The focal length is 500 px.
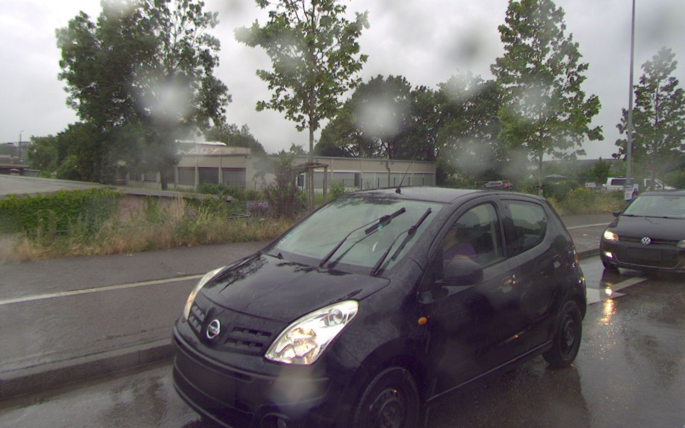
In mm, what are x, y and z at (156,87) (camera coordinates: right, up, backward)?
(-13107, 8530, -33958)

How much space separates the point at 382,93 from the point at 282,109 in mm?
68913

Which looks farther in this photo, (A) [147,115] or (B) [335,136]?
(B) [335,136]

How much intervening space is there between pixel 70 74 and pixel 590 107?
27.9 metres

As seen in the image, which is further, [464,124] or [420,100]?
[420,100]

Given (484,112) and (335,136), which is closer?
(484,112)

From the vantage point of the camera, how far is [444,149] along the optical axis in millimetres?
62155

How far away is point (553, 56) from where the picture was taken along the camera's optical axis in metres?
20.0

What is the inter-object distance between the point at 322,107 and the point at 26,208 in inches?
448

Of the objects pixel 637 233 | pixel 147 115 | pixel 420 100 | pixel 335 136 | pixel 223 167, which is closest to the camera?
pixel 637 233

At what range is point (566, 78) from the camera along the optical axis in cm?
2091

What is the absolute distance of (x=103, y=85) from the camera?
2952 centimetres

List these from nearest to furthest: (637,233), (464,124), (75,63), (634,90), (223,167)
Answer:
(637,233) → (634,90) → (75,63) → (223,167) → (464,124)

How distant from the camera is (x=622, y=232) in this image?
9.15 meters

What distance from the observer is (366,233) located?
4.73 metres

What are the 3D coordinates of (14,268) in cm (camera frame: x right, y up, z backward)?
(-437, -71, -640)

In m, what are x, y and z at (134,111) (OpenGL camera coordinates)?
(-13.61, 6.43, -31.42)

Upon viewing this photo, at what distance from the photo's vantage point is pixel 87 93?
32714mm

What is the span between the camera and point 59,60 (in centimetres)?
2824

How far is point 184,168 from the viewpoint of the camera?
181ft

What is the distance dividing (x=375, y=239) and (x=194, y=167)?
169ft

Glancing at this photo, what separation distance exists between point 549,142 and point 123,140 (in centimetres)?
2494

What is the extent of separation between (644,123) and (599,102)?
12.2m
